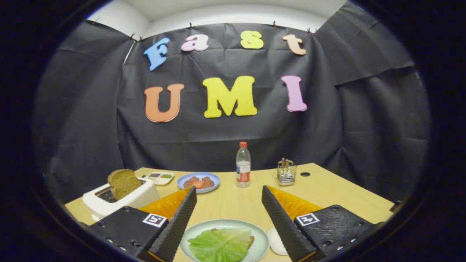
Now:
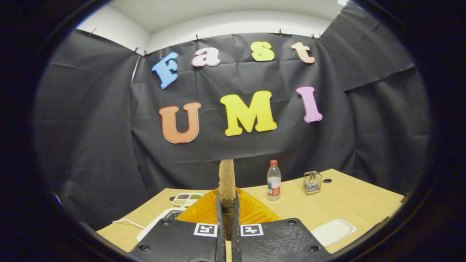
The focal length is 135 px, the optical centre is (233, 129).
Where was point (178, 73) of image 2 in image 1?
[167, 56]
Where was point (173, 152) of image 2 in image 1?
[152, 131]
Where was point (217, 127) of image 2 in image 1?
[197, 108]
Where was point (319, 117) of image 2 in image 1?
[303, 107]
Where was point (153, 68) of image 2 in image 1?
[145, 51]
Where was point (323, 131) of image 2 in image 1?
[308, 123]
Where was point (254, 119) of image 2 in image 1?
[234, 103]
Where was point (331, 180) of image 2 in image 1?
[309, 174]
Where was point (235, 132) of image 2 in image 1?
[214, 114]
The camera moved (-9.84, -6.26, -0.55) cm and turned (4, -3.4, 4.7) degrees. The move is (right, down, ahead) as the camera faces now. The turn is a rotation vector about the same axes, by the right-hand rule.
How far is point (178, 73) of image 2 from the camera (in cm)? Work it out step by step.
Match in image 1: (167, 56)
Lens distortion: too large to triangulate
Depth by eye ≈ 94.5 cm
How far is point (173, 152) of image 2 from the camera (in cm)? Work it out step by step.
Match in image 1: (152, 131)
Lens distortion: too large to triangulate
Depth by eye ≈ 88.3 cm
